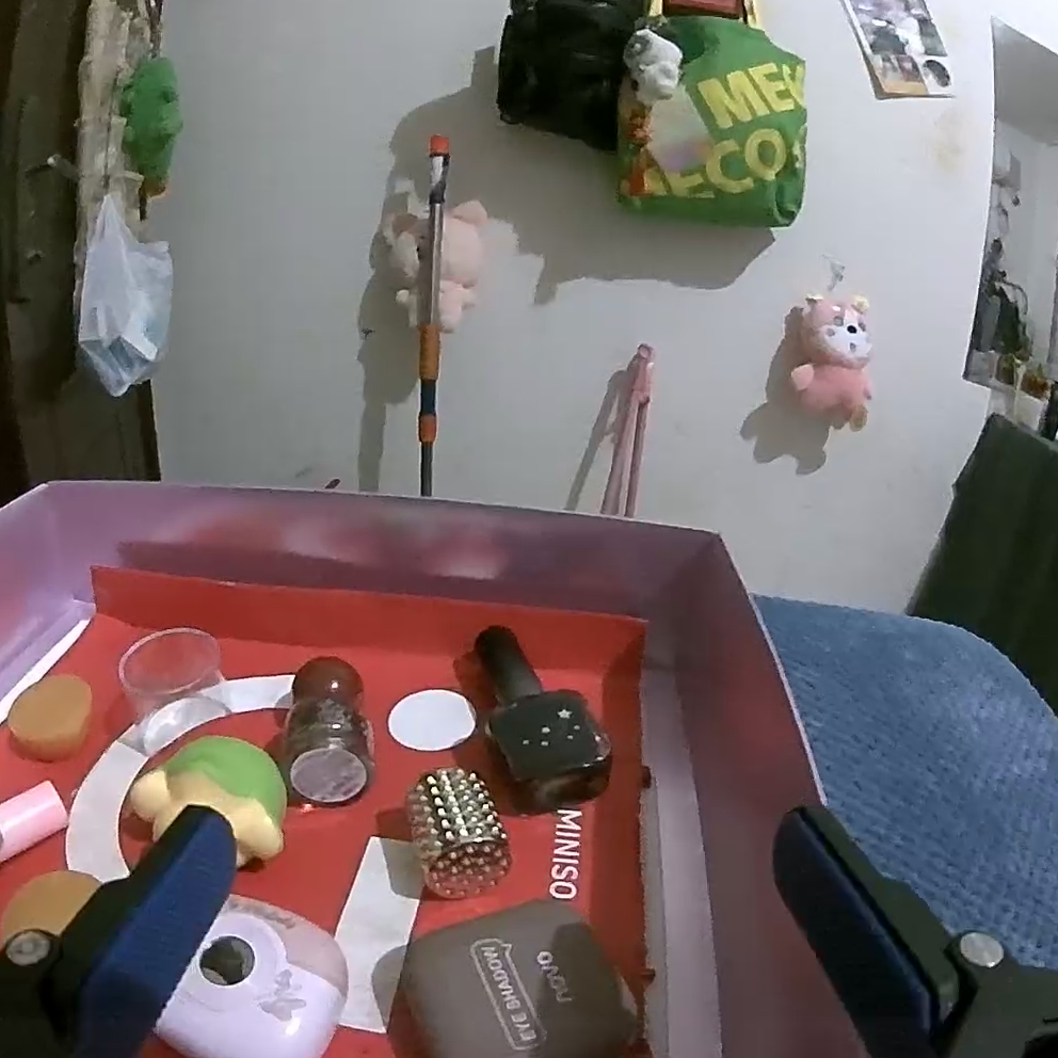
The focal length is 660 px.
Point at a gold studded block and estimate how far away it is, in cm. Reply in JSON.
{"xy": [461, 843], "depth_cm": 16.6}
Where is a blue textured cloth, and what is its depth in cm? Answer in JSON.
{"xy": [947, 766], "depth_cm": 23.1}
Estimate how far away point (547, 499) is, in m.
1.324
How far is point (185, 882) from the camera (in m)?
0.087
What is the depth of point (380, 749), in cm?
22.8
